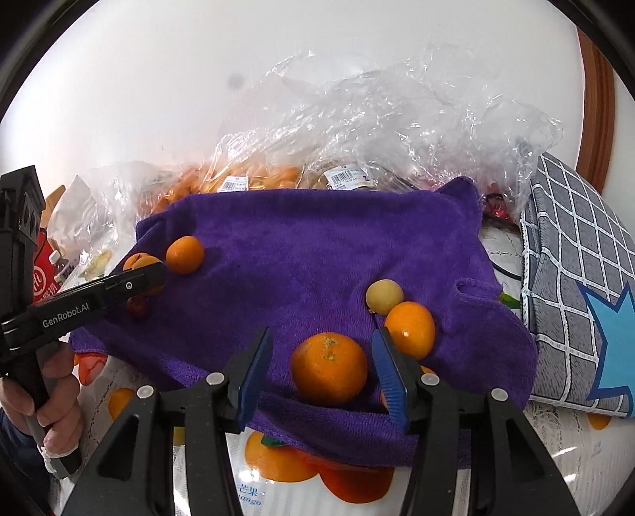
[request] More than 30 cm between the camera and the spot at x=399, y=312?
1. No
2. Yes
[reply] 1
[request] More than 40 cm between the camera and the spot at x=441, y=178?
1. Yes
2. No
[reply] 2
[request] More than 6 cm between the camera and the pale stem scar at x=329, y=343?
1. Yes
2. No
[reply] 1
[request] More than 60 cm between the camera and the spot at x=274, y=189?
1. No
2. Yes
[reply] 1
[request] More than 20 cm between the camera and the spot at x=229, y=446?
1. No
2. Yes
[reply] 1
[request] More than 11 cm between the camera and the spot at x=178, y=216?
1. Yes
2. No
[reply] 1
